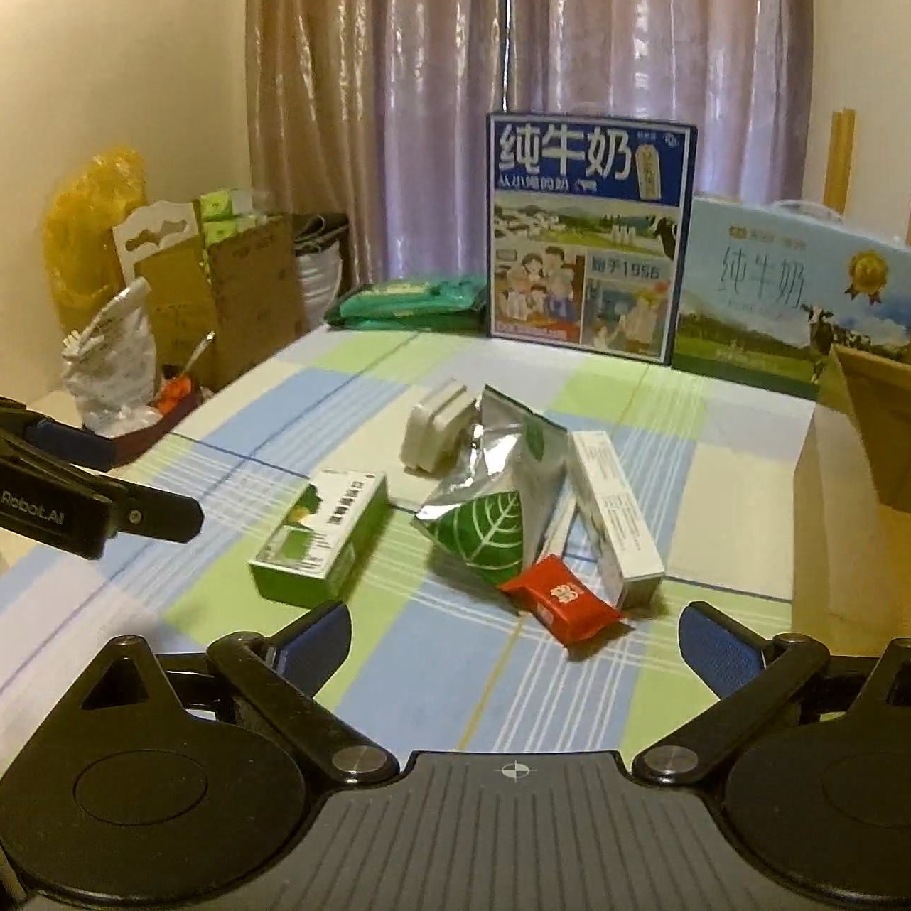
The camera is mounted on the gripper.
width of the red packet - 3.4 cm
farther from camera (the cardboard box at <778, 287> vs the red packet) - the cardboard box
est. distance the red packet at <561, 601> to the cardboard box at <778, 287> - 41.1 cm
